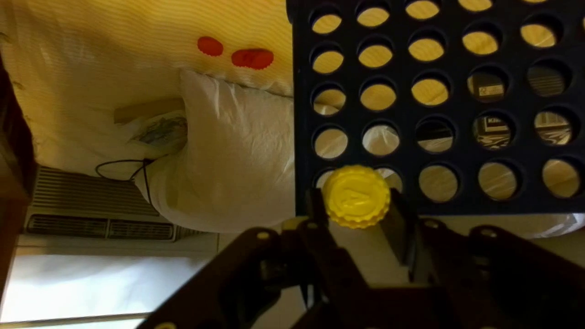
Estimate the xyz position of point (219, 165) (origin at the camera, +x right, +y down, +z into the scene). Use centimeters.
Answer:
(-11.6, -0.2, 52.1)

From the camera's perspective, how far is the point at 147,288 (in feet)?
3.75

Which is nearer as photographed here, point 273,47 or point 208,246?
point 273,47

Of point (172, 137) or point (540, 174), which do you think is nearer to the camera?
point (540, 174)

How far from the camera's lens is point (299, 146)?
0.24 m

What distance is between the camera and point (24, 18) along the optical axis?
364mm

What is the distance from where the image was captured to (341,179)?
165mm

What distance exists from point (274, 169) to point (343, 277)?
44.5 cm

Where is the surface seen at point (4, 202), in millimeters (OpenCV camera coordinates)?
(-839, 103, 972)

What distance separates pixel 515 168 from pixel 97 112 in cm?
60.1

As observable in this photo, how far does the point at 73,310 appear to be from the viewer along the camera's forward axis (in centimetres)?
102.8

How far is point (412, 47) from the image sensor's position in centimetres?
23.9

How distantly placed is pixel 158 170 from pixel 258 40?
0.45 metres

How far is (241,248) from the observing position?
0.11 metres

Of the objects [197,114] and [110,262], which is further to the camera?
[110,262]

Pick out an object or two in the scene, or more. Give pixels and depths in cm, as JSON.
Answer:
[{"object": "yellow chip", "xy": [356, 193], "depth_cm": 16.2}, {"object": "board", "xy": [408, 150], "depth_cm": 22.0}]

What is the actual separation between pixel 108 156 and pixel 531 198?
2.713 feet

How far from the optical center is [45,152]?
76.6 centimetres
